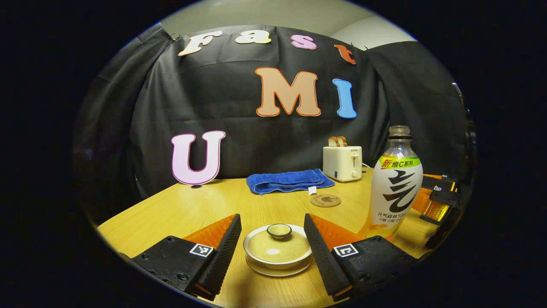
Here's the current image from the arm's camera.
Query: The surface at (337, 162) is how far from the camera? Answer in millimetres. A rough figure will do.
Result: 483
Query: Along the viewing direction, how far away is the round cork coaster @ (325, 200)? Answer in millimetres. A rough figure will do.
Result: 316
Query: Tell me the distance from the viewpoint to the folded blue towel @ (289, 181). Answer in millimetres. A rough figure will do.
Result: 471
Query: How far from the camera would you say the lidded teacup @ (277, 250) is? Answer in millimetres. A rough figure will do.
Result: 102
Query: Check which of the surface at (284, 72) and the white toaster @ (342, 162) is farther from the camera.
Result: surface at (284, 72)
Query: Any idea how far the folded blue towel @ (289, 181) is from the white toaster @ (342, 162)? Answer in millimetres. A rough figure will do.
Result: 212
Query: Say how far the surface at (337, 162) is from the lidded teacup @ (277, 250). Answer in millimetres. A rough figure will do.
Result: 459
